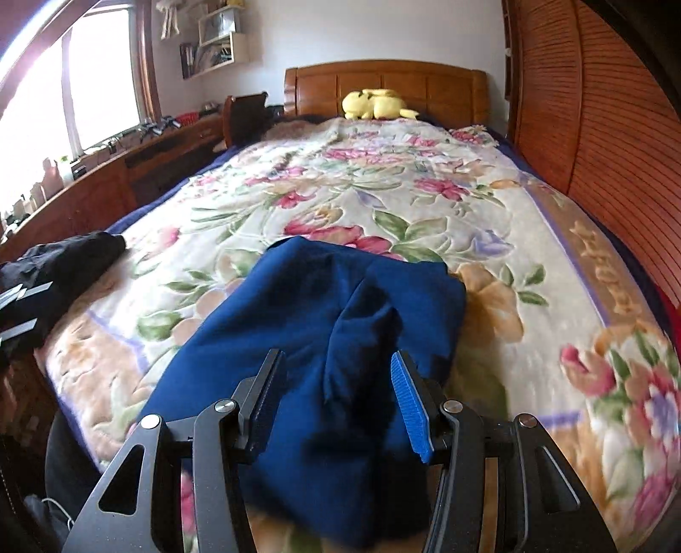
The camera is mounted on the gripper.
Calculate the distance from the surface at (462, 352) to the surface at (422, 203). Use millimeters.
385 millimeters
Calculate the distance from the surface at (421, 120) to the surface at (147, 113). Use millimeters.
1911 millimeters
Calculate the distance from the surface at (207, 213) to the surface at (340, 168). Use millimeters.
433 millimeters
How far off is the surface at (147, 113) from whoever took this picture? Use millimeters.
1206 millimeters
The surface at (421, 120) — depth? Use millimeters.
1233 millimeters
